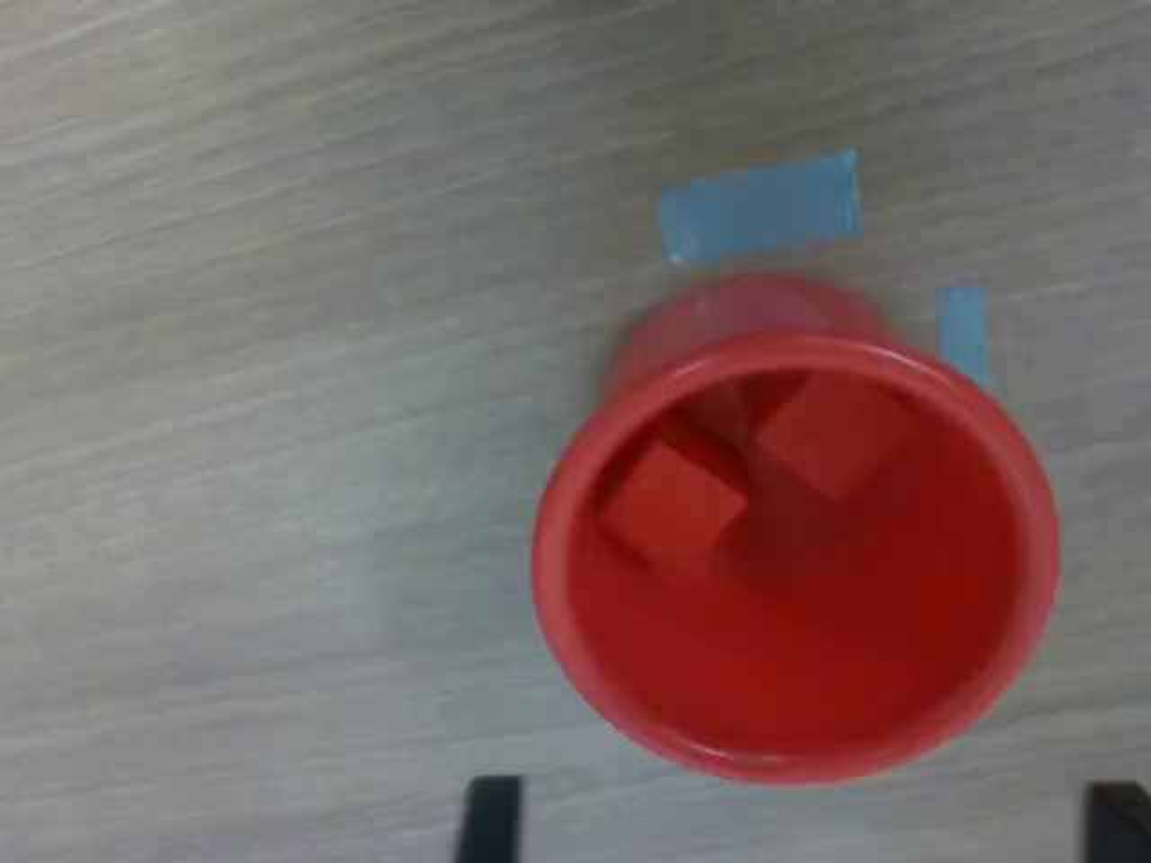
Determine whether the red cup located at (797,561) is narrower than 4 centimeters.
no

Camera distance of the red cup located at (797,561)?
27.6 centimeters

